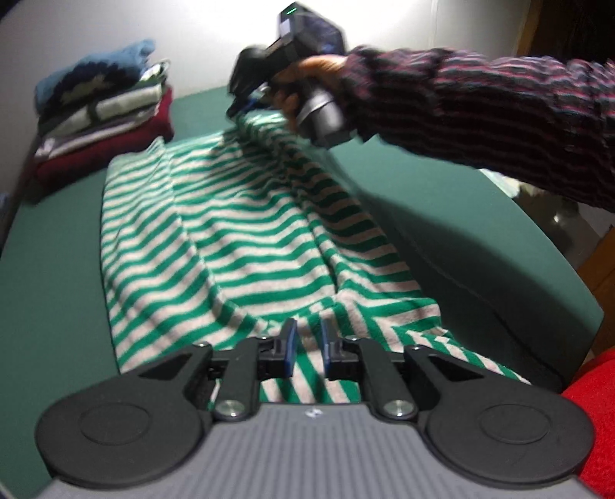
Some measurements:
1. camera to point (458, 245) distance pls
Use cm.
~28.9cm
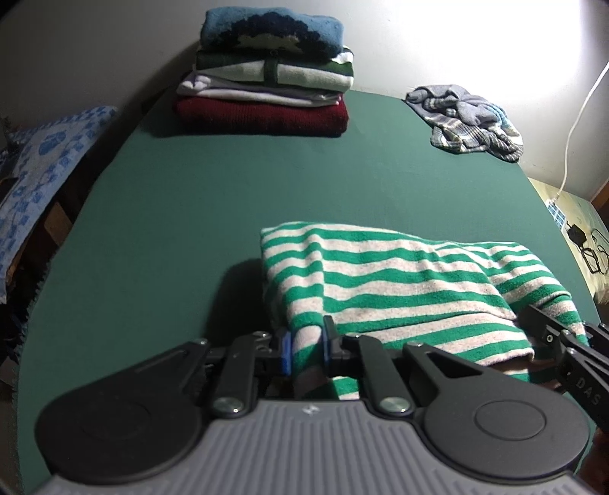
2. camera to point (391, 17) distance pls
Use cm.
~41.3cm
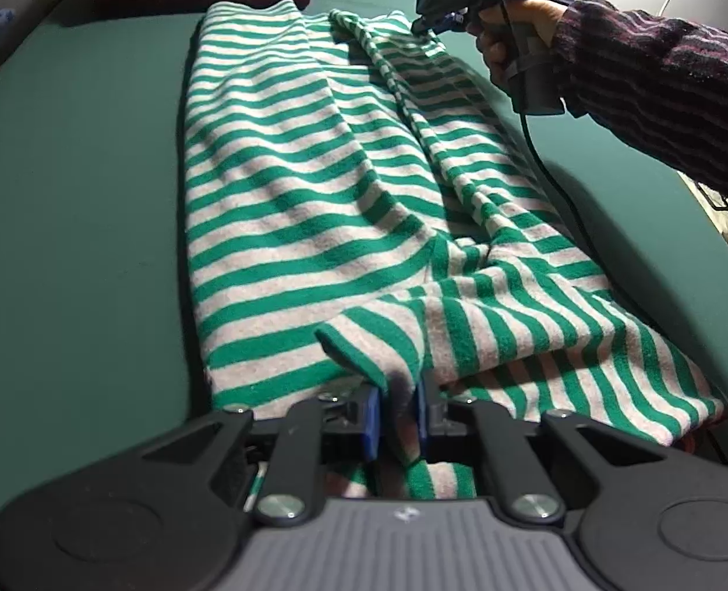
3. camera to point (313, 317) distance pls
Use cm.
~19.5cm
